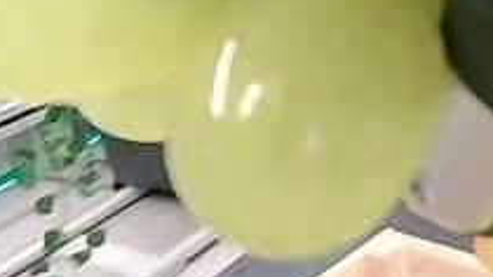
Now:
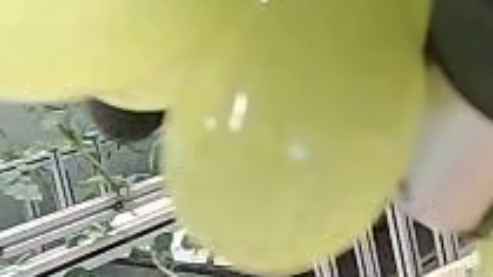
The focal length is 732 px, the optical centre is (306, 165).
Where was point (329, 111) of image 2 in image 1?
moved
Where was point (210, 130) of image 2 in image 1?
moved
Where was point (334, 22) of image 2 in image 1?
moved
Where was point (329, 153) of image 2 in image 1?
moved
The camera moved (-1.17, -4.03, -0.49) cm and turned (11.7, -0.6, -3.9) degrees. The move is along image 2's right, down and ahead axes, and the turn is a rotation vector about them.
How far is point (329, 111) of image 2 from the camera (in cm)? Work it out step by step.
In image 1: it moved, so can't triangulate
Estimated depth ≈ 7.3 cm
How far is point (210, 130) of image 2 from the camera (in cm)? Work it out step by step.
In image 1: it moved, so can't triangulate
Estimated depth ≈ 7.5 cm
